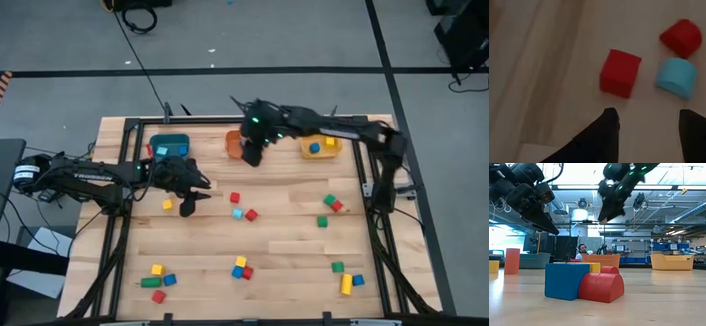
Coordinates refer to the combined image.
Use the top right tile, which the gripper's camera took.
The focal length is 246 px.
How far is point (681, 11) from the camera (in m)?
0.304
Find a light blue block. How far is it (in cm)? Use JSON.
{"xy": [676, 77], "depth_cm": 23.3}
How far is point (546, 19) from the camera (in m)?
0.273
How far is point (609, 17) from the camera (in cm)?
28.5
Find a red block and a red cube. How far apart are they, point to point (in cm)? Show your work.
Red block: at (681, 36), depth ≈ 25.6 cm
Red cube: at (619, 73), depth ≈ 21.4 cm
Gap across the image ≈ 7.4 cm
Depth gap = 25.6 - 21.4 = 4.2 cm
Distance = sqrt(gap across the image^2 + depth gap^2) = sqrt(7.4^2 + 4.2^2) = 8.5 cm
